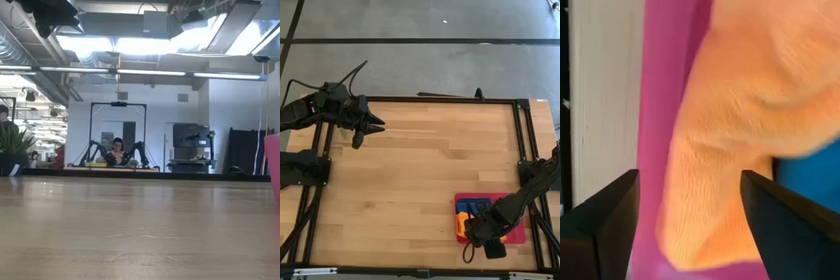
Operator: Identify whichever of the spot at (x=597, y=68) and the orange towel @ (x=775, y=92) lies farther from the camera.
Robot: the spot at (x=597, y=68)
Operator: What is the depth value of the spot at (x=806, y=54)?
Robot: around 11 centimeters
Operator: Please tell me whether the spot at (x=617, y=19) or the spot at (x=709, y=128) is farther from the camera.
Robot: the spot at (x=617, y=19)
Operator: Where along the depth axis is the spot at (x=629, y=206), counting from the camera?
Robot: around 8 centimeters
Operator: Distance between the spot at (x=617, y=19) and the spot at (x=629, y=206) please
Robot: around 14 centimeters
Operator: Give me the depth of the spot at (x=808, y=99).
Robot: around 12 centimeters
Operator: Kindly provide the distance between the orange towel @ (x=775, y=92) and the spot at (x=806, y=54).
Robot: around 2 centimeters
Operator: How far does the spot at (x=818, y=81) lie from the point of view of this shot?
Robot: around 12 centimeters
